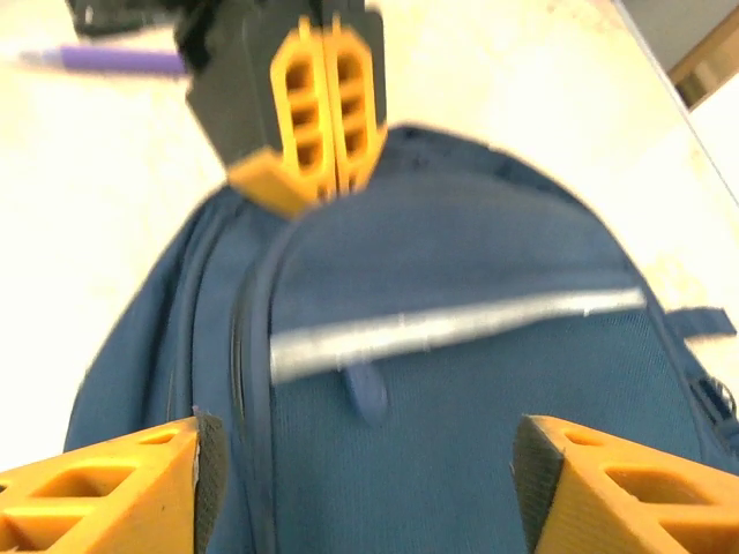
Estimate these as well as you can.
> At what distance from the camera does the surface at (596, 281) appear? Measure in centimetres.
24.3
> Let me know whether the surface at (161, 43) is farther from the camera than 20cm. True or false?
true
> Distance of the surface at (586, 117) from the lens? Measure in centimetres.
47.9
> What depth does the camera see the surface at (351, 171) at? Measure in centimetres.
16.2
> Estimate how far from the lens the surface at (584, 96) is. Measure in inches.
19.6
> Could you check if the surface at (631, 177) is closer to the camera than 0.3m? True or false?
false
